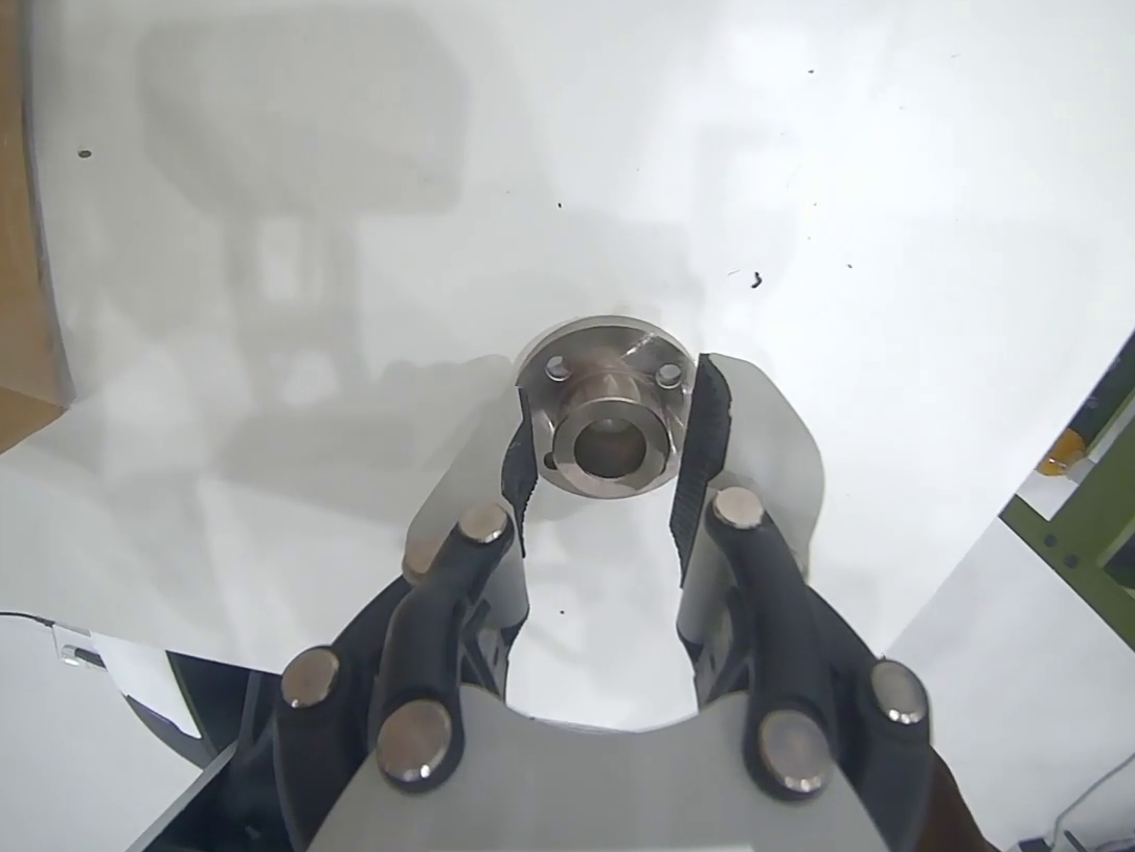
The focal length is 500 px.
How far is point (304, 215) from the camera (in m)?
0.121
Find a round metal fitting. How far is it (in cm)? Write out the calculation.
Location: (609, 383)
Edges: (591, 496), (611, 317)
Size in the image = √((611 − 591)² + (496 − 317)²) = 180 px
Physical size ≈ 4.7 cm
Distance from the camera = focal length × physical size / size in the image = 500 × 4.7 / 180 = 13.1 cm
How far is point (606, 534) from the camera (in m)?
0.170
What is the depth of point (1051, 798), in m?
1.504
